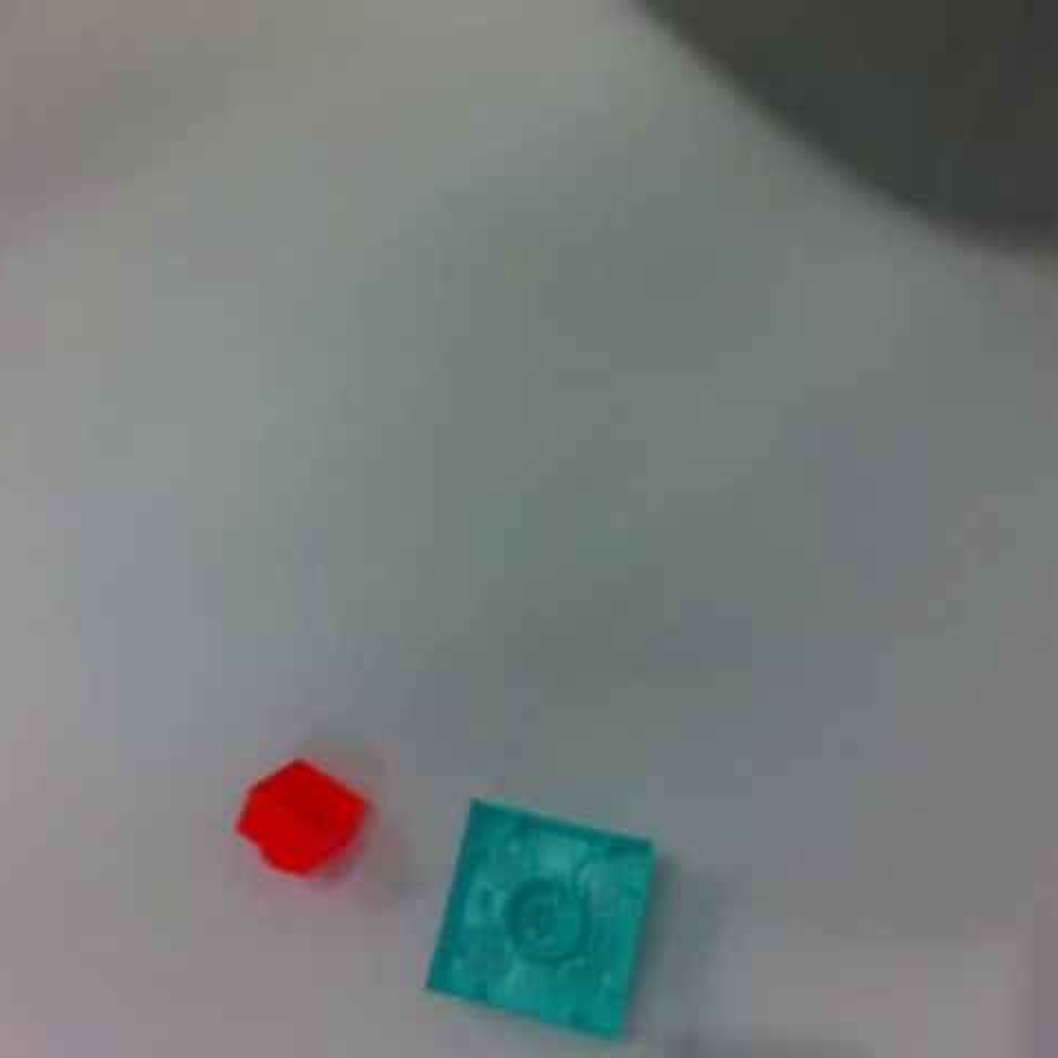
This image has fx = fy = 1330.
Width-wise, the small red block comes in at 0.7 inches.
